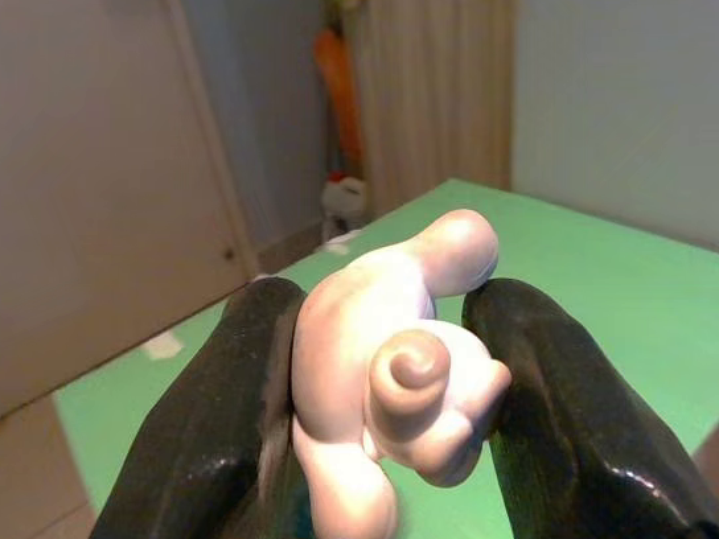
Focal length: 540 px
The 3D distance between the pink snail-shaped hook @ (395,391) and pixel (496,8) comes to 828 millimetres.
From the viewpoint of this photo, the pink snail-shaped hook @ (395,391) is 69 millimetres away.
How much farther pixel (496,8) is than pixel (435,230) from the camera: 679 millimetres.
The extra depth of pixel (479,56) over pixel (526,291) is 743 millimetres.
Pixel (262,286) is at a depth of 88 millimetres.
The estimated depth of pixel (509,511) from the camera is 78 millimetres.
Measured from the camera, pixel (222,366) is 67 millimetres away.
